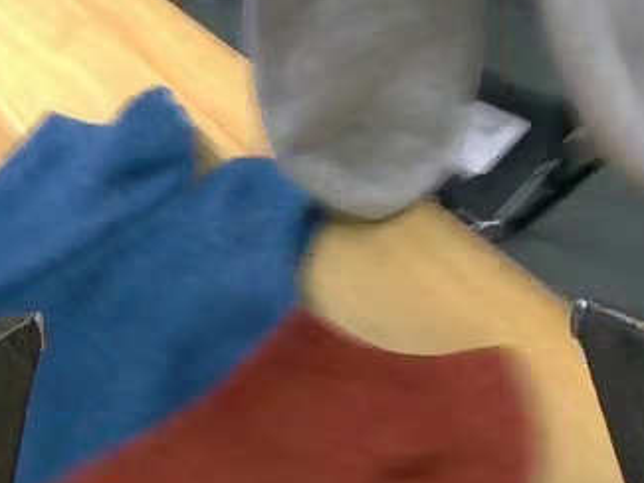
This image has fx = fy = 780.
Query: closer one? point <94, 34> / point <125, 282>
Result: Point <125, 282> is nearer the lens.
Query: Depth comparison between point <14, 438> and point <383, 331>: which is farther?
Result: Point <383, 331> lies farther out.
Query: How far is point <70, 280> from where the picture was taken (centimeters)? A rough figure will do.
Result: Maybe 29 cm.
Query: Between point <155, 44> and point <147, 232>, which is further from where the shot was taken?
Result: Point <155, 44> is farther.
